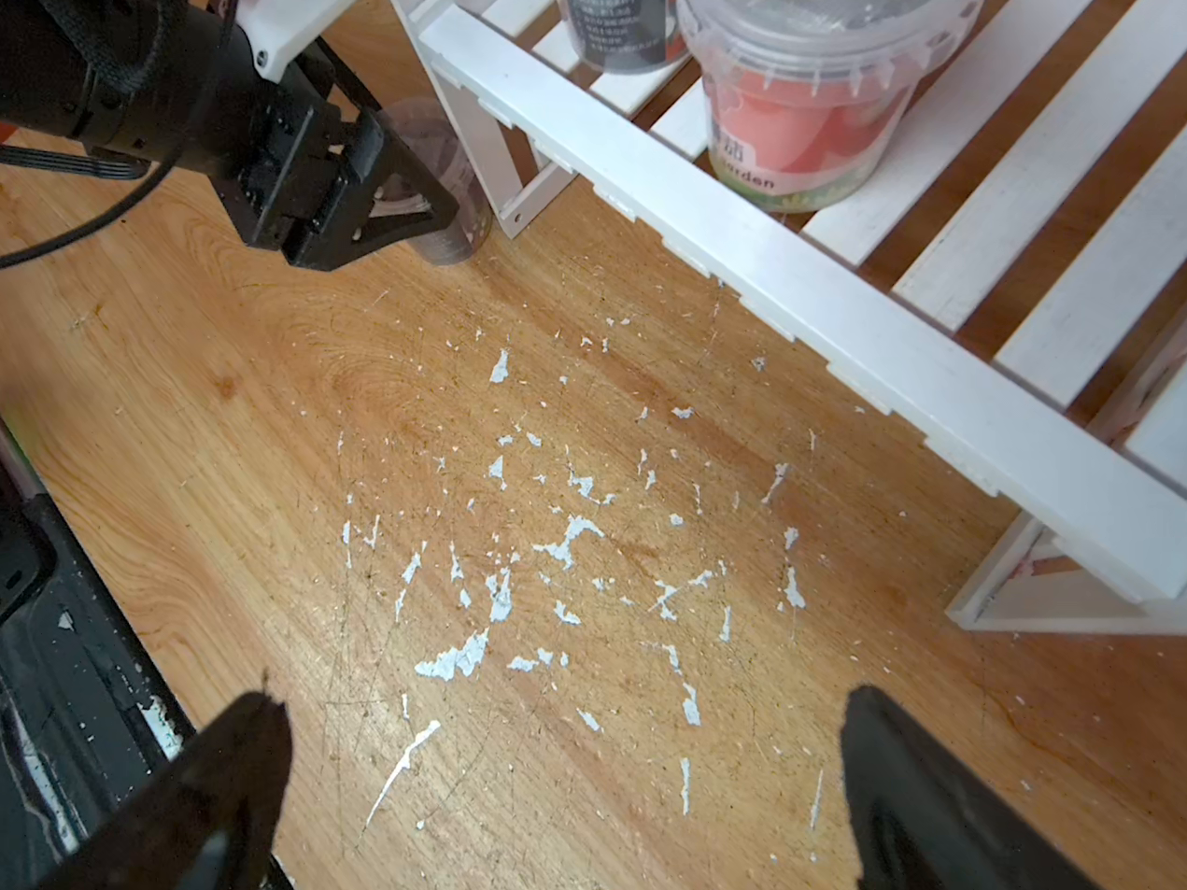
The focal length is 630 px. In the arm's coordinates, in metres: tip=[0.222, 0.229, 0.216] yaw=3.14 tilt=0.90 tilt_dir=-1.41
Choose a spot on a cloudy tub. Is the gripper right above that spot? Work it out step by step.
Cloudy tub: at (458, 151)
Spot straight below the gripper: (656, 688)
Gap right in the picture ~ -0.084 m
Gap up in the picture ~ 0.237 m
Picture right, in the arm's axes = (cos(yaw), sin(yaw)) = (cos(3.14), sin(3.14)) = (-1.000, 0.002)
Picture up, in the arm's axes = (-sin(yaw), cos(yaw)) = (-0.002, -1.000)
Move = gap right * picture right + gap up * picture up = -0.084 * (-1.000, 0.002) + 0.237 * (-0.002, -1.000) = (0.084, -0.237) m
New position = tip + move = (0.222, 0.229) + (0.084, -0.237) = (0.306, -0.008) m
Distance to move = sqrt(0.084**2 + (-0.237)**2) = 0.251 m
Lined up (within 0.02 m)? 0.251 >= 0.02, so no
